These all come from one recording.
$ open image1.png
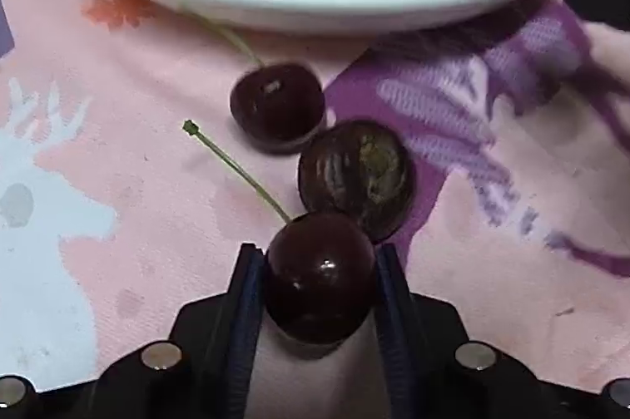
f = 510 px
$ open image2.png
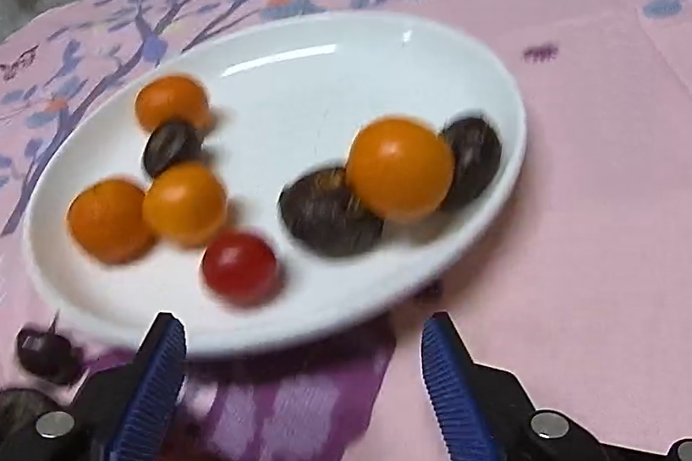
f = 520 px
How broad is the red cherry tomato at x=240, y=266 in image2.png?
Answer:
Approximately 0.030 m
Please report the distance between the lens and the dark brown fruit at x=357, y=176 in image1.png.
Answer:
Approximately 0.135 m
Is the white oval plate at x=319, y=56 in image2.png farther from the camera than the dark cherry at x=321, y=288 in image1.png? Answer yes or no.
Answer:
Yes
